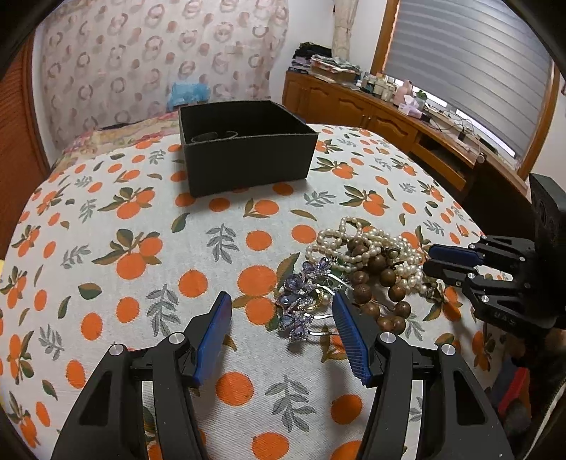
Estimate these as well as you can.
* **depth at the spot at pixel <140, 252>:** 144 millimetres
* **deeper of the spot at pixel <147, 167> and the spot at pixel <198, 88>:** the spot at pixel <198, 88>
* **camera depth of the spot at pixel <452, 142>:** 924 millimetres
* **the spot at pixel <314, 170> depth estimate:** 253 millimetres
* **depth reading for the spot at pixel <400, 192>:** 265 millimetres
